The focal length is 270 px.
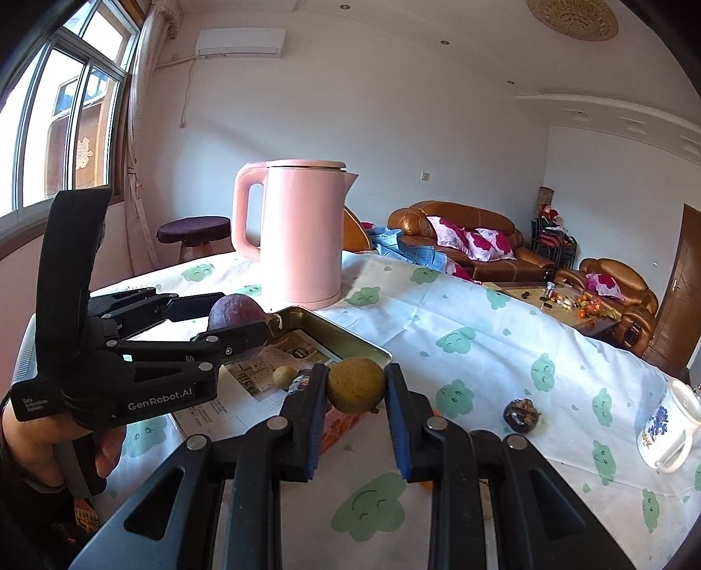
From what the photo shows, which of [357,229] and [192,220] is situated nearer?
[357,229]

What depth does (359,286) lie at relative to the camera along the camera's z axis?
1.604 feet

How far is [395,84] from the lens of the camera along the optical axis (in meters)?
2.113

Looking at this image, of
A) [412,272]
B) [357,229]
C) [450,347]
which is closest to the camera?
[450,347]

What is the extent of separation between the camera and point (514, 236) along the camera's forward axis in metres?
3.099

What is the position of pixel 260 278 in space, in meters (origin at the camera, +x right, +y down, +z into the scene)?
(-0.184, -0.046, 0.504)

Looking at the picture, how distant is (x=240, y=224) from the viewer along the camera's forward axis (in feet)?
1.344

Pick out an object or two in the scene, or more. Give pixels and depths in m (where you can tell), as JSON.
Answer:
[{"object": "mug", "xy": [668, 432]}, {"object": "cloud-print tablecloth", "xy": [460, 316], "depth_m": 0.401}, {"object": "small yellow-brown fruit", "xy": [356, 391], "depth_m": 0.101}]

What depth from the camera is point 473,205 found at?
10.124 feet

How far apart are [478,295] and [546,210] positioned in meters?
4.182

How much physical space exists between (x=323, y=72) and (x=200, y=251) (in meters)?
1.997

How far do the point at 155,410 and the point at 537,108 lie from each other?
16.182 ft

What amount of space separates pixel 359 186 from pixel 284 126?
3.161 ft

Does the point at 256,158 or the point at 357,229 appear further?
the point at 256,158

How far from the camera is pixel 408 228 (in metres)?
2.480

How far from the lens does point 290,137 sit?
2.076 m

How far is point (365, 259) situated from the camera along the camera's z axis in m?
0.518

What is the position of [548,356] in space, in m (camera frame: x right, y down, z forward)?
(0.293, 0.081, 0.321)
